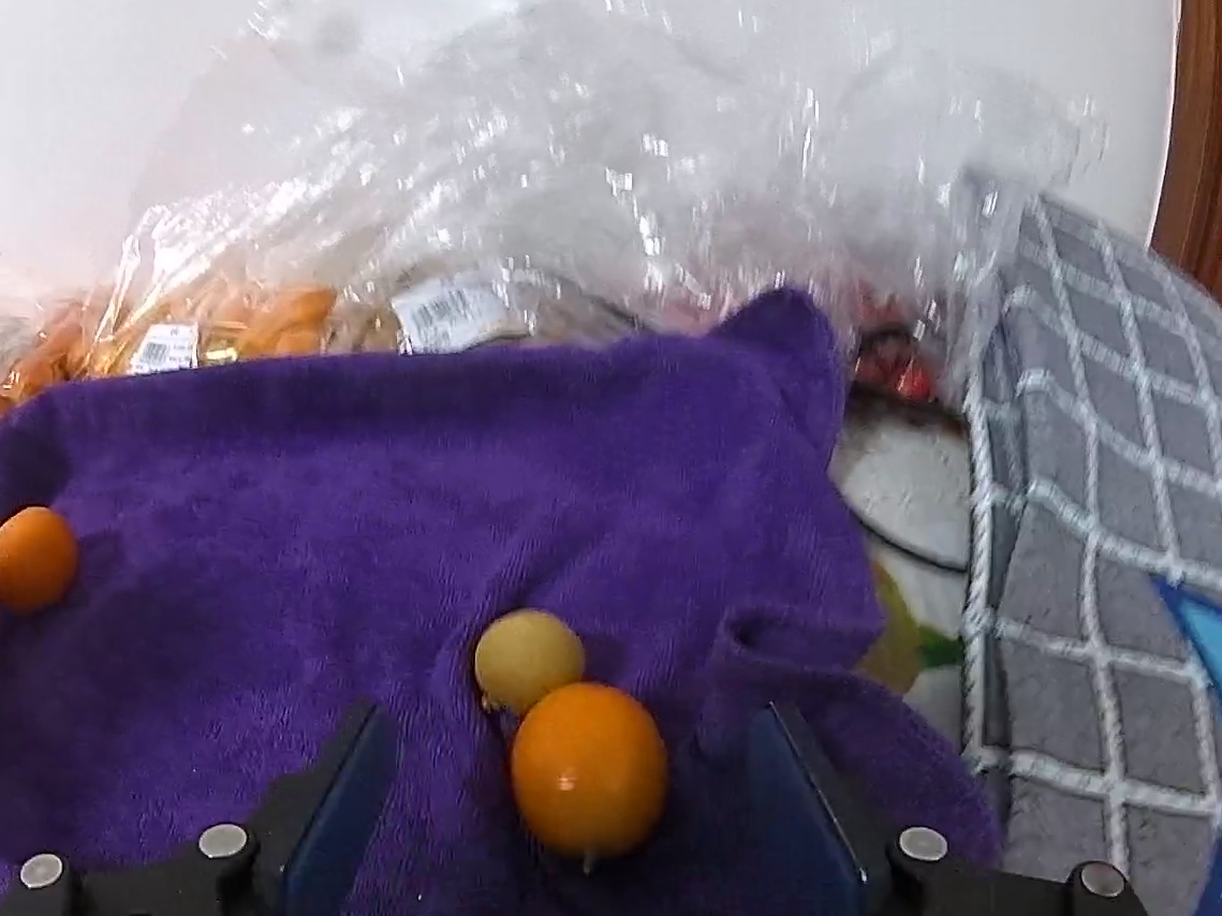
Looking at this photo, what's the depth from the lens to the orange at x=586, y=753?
12.1 centimetres.
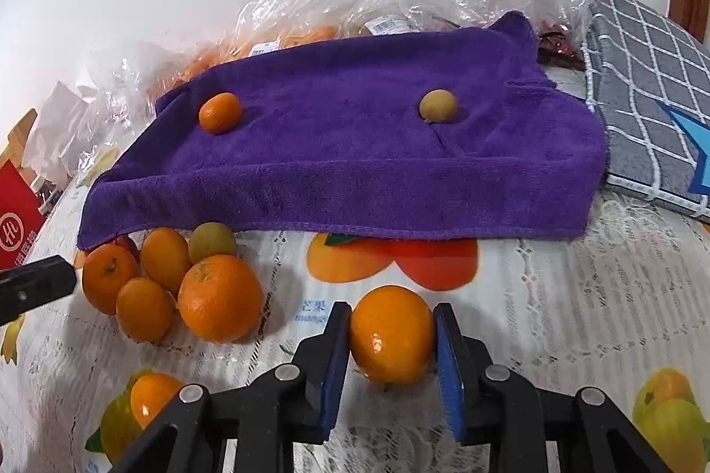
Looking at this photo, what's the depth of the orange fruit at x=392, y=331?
9.9 centimetres.
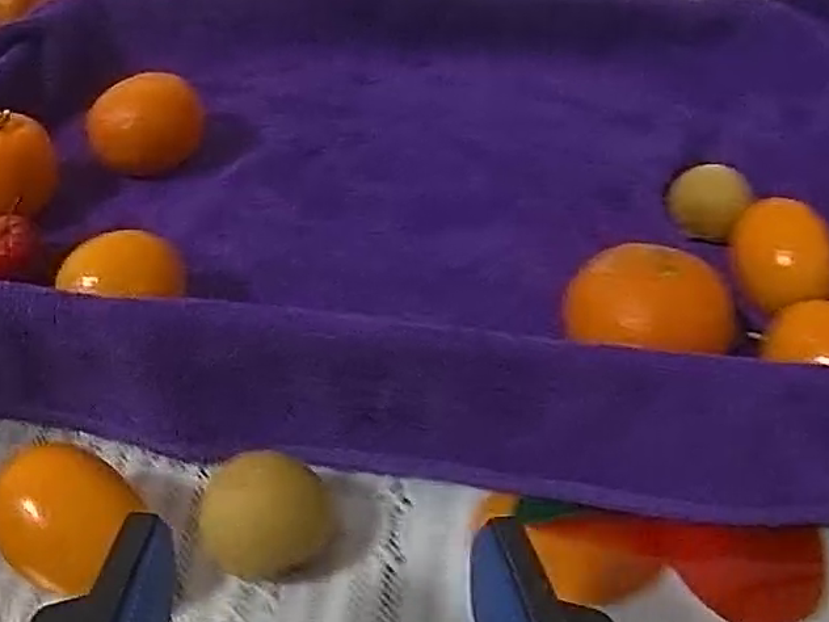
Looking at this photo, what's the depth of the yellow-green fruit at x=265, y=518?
15.8 centimetres.
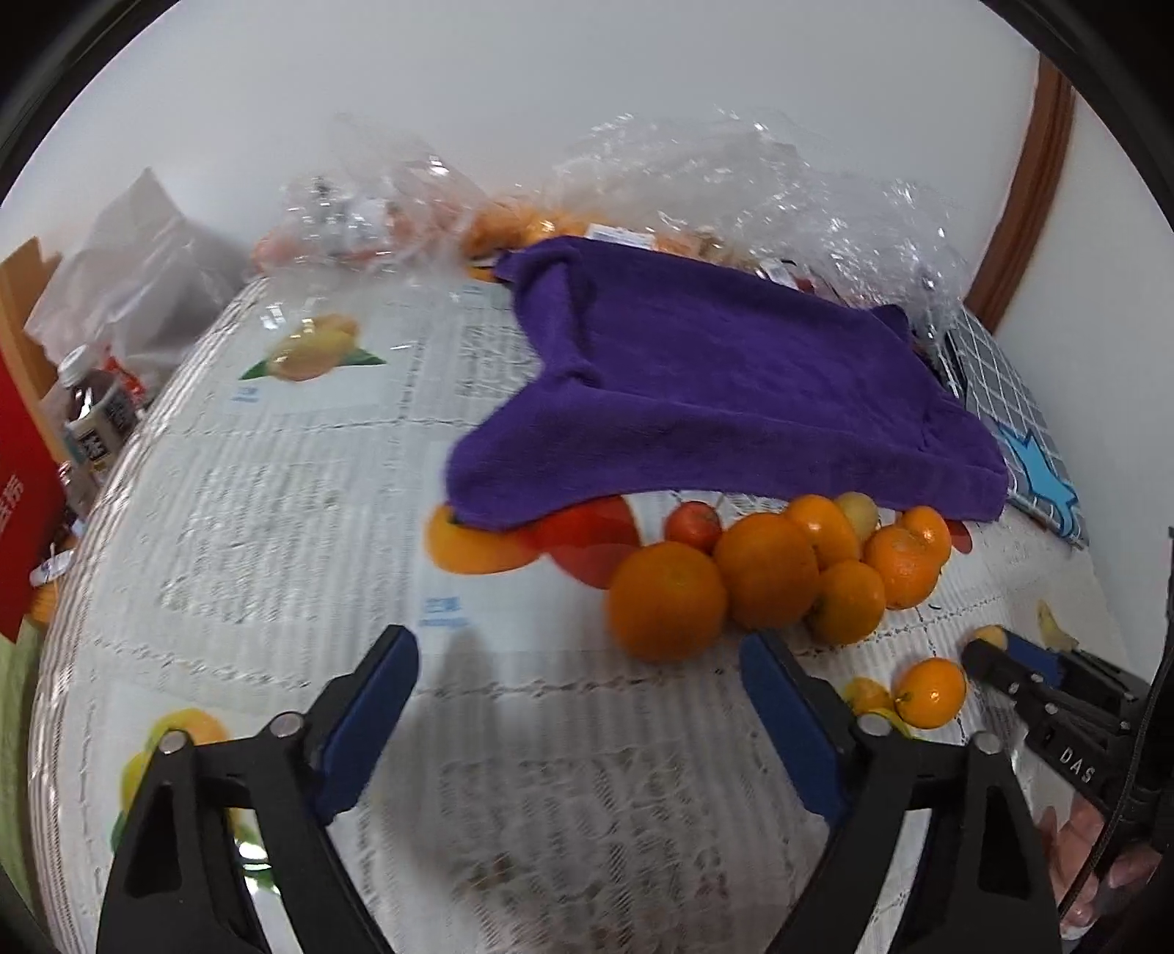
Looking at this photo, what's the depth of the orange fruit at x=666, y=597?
13.3 centimetres.
